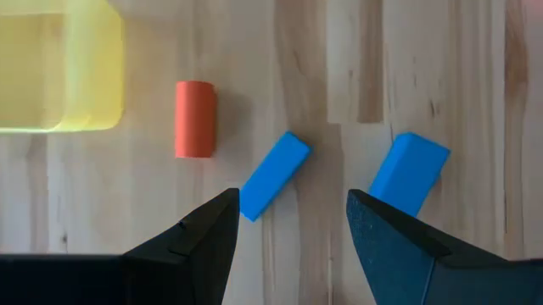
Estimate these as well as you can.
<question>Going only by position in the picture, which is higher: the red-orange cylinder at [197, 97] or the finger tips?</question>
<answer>The red-orange cylinder at [197, 97].</answer>
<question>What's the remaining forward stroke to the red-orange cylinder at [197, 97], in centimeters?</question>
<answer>11.6 cm.</answer>
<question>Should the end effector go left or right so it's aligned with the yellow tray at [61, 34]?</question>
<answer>Left.</answer>
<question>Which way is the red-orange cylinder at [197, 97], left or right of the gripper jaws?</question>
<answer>Left.</answer>
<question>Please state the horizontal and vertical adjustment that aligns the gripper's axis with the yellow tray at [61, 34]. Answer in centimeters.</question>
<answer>Left 20.9 cm, up 7.5 cm.</answer>
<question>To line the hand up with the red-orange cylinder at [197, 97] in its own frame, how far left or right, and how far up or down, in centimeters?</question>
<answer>Left 6.9 cm, up 2.5 cm.</answer>
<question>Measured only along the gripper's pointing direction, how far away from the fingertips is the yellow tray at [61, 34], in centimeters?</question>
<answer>17.9 cm.</answer>
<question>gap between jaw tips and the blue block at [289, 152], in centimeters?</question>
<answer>10.3 cm.</answer>
